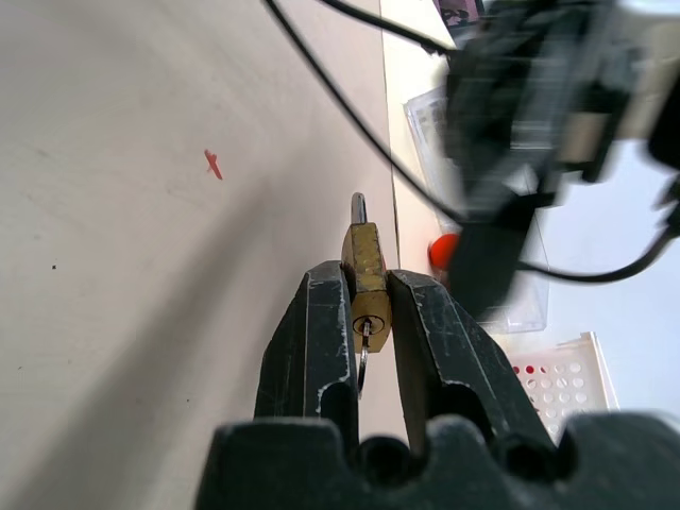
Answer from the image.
Does the gap between the lens and the point at (428, 133) exceed 0.2 metres?
Answer: Yes
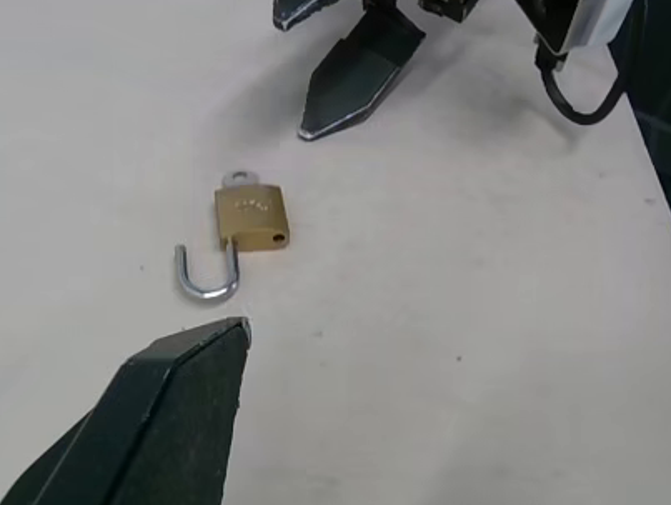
Does the gap between the lens and the key near (240, 182) exceed 0.1 metres?
Answer: Yes
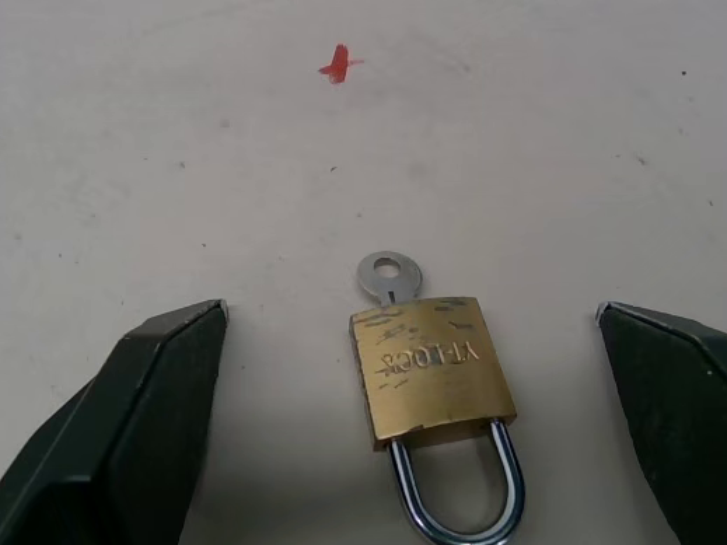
Does the gap between the lens and the brass padlock near (433, 376) exceed 0.2 metres?
Answer: No
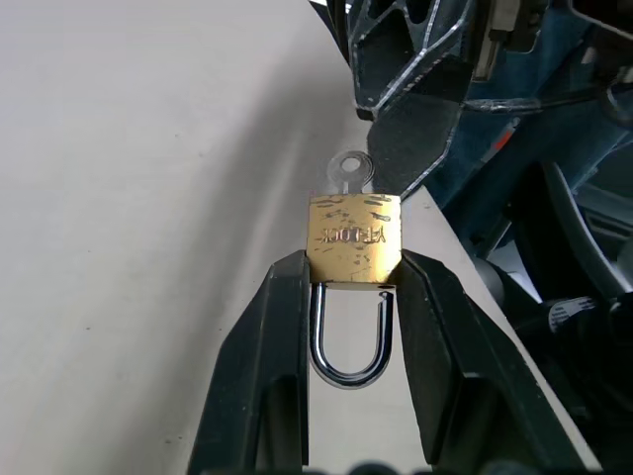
Does the gap between the lens and the key near (348, 173) exceed 0.06 metres?
Answer: Yes
